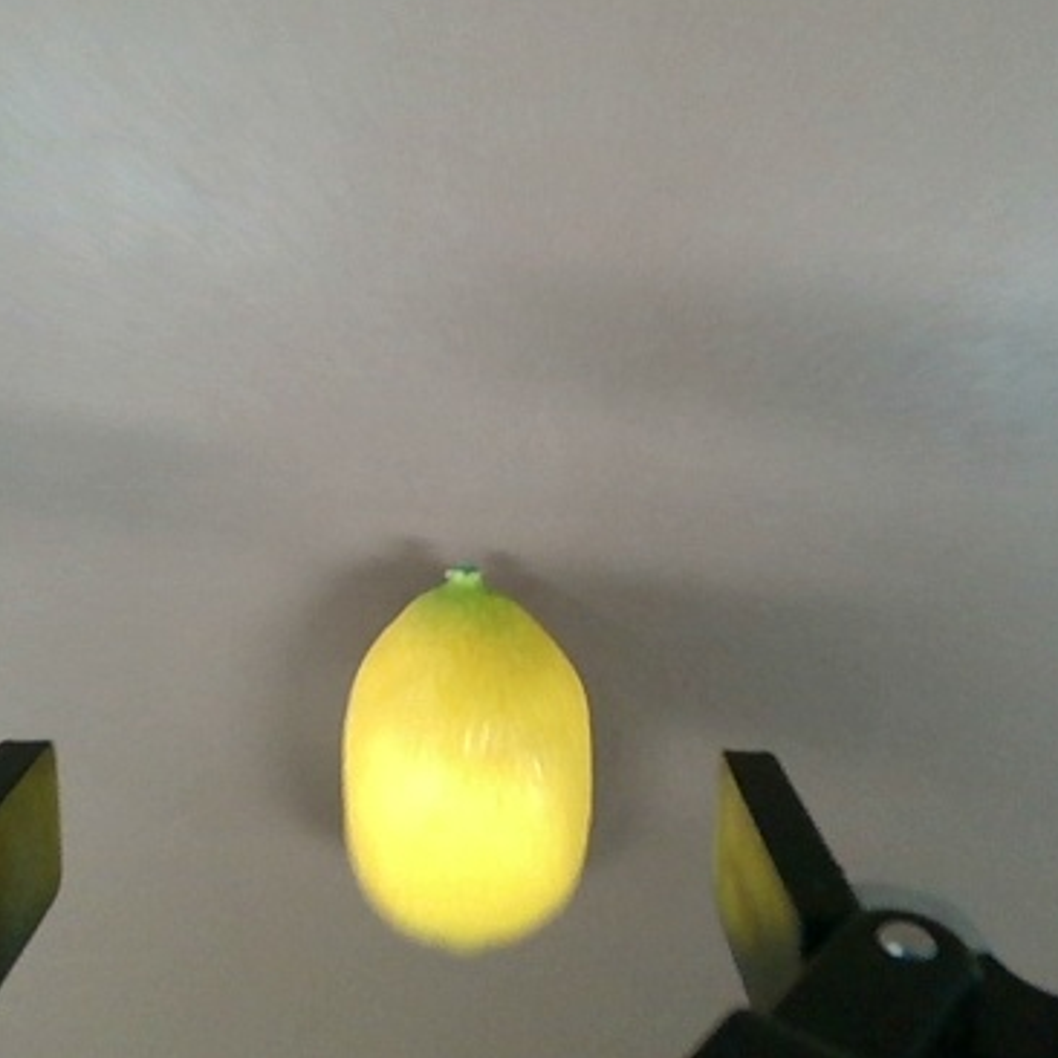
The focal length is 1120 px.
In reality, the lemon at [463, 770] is 6.1 cm wide.
